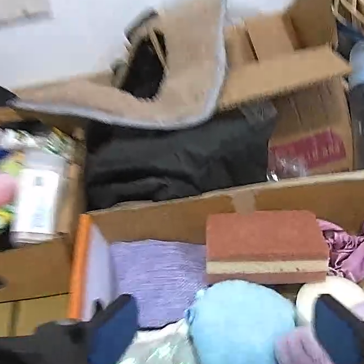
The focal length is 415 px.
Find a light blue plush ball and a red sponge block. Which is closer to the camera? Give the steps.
Light blue plush ball: pixel (240, 330), depth ≈ 28.3 cm
Red sponge block: pixel (266, 246), depth ≈ 32.4 cm
Depths: 28.3 < 32.4
Answer: light blue plush ball
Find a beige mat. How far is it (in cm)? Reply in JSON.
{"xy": [168, 81], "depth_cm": 51.7}
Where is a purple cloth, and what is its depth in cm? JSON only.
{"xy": [157, 274], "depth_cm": 33.9}
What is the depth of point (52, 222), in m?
0.324
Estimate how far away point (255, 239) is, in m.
0.333
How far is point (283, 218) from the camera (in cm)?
36.0
